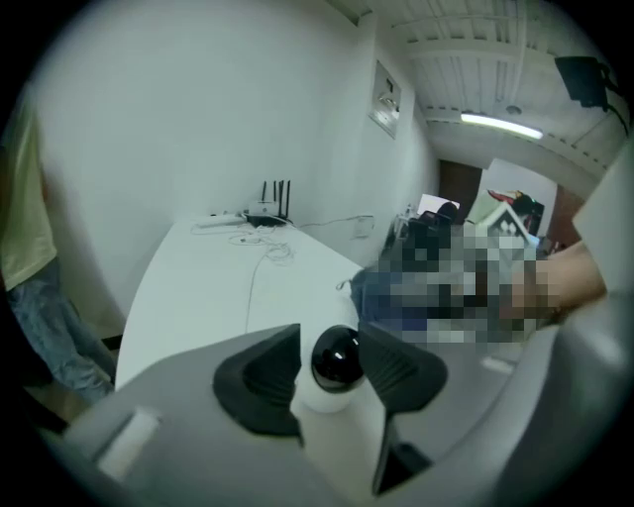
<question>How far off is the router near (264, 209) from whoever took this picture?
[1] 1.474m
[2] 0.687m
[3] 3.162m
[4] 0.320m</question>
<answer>2</answer>
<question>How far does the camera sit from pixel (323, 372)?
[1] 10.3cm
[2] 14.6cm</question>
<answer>1</answer>
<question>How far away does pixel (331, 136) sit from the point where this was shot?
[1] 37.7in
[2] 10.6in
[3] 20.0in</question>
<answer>1</answer>
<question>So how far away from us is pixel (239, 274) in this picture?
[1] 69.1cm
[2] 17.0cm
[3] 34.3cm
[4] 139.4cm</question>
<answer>3</answer>
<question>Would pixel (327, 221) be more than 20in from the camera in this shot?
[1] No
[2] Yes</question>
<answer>2</answer>
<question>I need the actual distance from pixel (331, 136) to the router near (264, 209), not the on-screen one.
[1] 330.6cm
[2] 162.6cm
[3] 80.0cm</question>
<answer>3</answer>
